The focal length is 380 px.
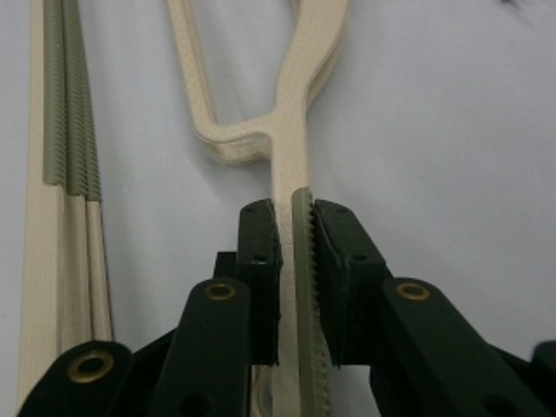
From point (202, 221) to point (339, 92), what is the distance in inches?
2.89

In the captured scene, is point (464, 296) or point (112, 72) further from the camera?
point (112, 72)

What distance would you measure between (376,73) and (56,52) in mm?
129

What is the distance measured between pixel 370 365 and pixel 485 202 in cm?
8.4

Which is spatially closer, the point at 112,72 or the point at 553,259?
the point at 553,259

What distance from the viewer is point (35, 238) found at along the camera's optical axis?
0.097 meters

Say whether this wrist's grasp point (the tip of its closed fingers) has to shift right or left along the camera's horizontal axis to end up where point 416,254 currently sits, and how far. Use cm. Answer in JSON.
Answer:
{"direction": "right", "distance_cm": 4.2}

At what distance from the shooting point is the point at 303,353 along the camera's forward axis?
86 millimetres

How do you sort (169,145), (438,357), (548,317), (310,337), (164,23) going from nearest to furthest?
(438,357), (310,337), (548,317), (169,145), (164,23)

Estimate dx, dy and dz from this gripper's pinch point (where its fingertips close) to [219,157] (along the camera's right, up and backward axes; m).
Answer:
(-0.023, 0.024, -0.015)

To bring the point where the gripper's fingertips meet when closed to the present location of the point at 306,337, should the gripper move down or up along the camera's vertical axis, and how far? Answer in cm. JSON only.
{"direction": "down", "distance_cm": 2.3}

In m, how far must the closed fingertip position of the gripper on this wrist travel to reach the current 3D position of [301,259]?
0.020

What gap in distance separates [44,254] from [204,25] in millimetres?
120

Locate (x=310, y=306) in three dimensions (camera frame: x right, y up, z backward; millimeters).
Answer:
(7, -23, -89)

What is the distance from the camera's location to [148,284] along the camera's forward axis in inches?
4.96

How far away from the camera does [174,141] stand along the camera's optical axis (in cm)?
14.5

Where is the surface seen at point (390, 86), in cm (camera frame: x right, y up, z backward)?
(4.4, 4.8, -15.0)

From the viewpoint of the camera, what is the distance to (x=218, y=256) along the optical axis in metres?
0.090

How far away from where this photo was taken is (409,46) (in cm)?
15.6

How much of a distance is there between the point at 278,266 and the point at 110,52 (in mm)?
136

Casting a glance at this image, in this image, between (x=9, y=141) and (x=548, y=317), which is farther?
(x=9, y=141)

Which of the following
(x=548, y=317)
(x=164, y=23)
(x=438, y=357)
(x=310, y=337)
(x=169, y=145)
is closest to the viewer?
(x=438, y=357)

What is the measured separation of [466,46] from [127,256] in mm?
155

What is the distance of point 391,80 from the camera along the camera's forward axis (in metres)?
0.151

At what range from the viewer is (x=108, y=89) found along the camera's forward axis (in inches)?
6.10

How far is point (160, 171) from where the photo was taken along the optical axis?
14.1 centimetres

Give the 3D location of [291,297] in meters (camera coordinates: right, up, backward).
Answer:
(0.003, -0.021, -0.090)
